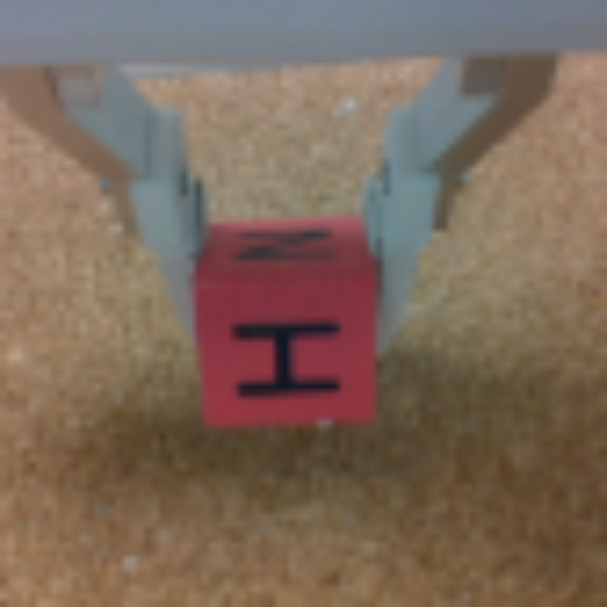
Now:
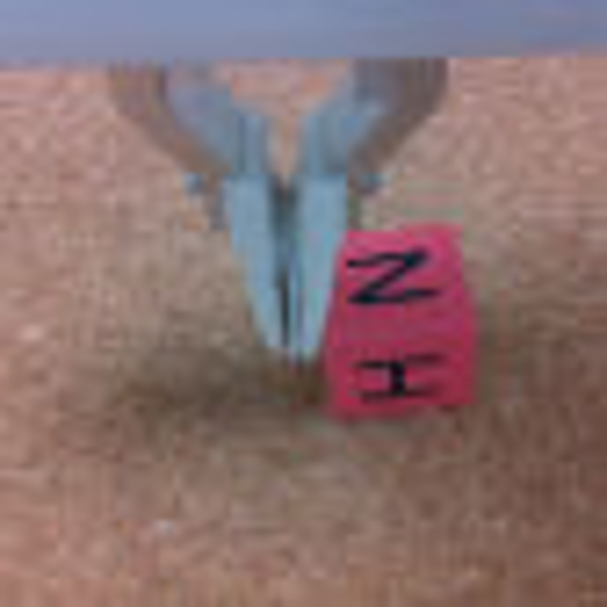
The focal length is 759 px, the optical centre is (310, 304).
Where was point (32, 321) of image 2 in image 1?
[18, 345]
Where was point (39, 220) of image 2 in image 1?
[40, 248]
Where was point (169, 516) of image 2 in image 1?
[139, 552]
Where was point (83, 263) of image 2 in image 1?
[77, 291]
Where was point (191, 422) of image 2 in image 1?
[170, 455]
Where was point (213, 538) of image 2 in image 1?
[183, 579]
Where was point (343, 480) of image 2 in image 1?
[330, 524]
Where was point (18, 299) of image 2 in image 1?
[6, 323]
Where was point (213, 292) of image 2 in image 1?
hidden
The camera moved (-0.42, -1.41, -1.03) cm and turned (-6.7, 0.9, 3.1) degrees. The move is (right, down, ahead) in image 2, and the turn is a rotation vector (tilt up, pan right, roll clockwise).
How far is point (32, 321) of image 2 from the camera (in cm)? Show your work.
Match in image 1: (18, 345)
Lens distortion: small
Corrected for the turn = (18, 345) rotated by (6.7, -0.9, -3.1) degrees = (5, 272)
Disparity in y = 272 − 321 = -49 px
Pixels from centre = 272 − 304 = -32 px
Depth = (focal length × move down − pixels from centre × move ahead) / disparity = (759 × (-1.41) − (-32) × (-1.03)) / (-49) = (-1070.19 − 32.96) / (-49) = -1103.15 / (-49) = 22.5 cm
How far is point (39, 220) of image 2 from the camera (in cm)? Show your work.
Match in image 1: (40, 248)
Lens distortion: small
Corrected for the turn = (40, 248) rotated by (6.7, -0.9, -3.1) degrees = (17, 172)
Disparity in y = 172 − 220 = -48 px
Pixels from centre = 172 − 304 = -132 px
Depth = (focal length × move down − pixels from centre × move ahead) / disparity = (759 × (-1.41) − (-132) × (-1.03)) / (-48) = (-1070.19 − 135.96) / (-48) = -1206.15 / (-48) = 25.1 cm
